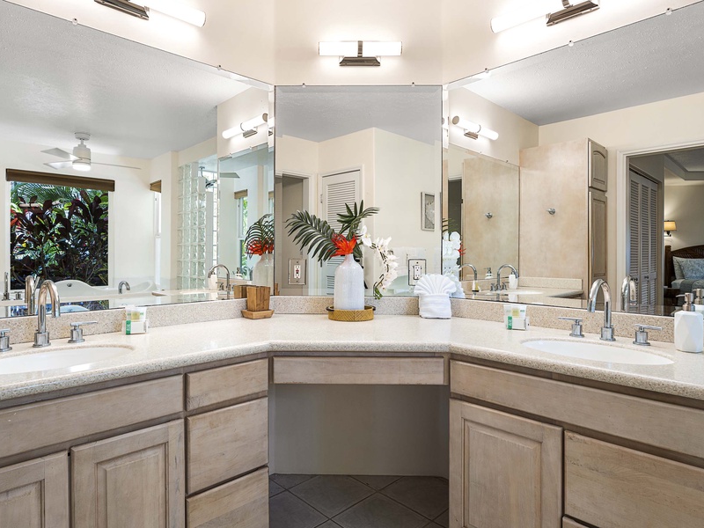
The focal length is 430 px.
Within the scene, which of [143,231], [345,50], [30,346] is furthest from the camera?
[345,50]

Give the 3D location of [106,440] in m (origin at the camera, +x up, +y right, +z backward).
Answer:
(-0.50, -0.70, -1.20)

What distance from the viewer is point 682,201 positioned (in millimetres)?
1559

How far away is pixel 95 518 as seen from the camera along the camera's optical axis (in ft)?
3.90

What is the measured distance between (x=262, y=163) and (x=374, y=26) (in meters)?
0.92

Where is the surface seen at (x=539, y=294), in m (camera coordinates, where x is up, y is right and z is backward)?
(-0.14, 0.84, -1.94)

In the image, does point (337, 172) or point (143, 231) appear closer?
point (143, 231)

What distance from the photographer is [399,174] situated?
7.45 feet

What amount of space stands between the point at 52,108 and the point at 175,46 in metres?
0.60

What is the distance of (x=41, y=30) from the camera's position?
61.6 inches

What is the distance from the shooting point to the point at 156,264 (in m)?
1.86

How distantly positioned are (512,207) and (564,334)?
63 centimetres

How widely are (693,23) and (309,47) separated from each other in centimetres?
163

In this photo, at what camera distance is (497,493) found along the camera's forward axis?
4.77 ft

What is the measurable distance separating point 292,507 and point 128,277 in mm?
1273

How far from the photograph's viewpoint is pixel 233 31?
2.11 meters

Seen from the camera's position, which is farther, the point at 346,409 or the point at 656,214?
the point at 346,409

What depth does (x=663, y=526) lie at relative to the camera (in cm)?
111

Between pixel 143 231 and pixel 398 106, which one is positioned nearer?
pixel 143 231

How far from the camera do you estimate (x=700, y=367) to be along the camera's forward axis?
1228 mm

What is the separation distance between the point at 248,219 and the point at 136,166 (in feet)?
1.89

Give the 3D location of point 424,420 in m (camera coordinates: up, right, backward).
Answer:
(-0.82, 0.38, -2.26)

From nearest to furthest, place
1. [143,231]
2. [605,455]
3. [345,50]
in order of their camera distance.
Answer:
[605,455], [143,231], [345,50]
